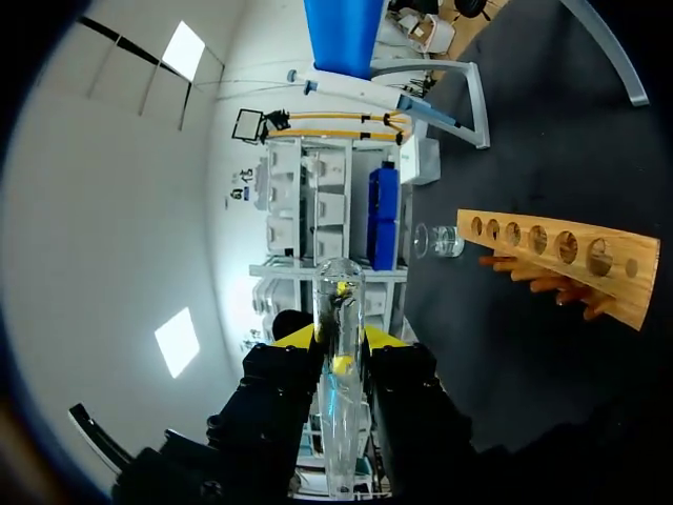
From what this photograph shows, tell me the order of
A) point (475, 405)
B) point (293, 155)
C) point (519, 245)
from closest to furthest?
point (519, 245)
point (475, 405)
point (293, 155)

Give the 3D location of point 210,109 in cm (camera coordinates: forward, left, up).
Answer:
(203.2, 162.7, 169.4)

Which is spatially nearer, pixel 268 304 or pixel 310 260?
pixel 268 304

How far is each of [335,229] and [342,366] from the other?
72.11 inches

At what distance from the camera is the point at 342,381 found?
89 millimetres

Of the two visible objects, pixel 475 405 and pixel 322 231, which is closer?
pixel 475 405

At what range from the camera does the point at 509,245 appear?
152 mm

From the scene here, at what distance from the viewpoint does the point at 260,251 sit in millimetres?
2424

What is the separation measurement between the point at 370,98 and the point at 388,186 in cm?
154.1

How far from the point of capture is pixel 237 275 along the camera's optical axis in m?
2.488

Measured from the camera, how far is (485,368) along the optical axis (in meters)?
0.254

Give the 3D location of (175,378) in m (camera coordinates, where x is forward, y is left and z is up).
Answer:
(1.479, 1.701, -1.359)

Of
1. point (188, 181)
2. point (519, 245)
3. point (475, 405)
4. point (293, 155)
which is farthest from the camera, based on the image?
point (188, 181)

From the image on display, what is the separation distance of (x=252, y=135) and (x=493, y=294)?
1.743 m

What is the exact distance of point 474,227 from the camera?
21.3 cm

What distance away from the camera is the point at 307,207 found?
2.221 m

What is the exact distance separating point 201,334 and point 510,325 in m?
2.968

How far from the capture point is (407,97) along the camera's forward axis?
0.722 feet

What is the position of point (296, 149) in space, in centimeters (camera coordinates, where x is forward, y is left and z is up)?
(168.9, 37.2, 79.0)

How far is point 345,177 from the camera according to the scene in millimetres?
1729

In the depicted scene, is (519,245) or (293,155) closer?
(519,245)

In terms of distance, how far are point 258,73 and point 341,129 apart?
4.640 feet

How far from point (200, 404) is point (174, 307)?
1378mm
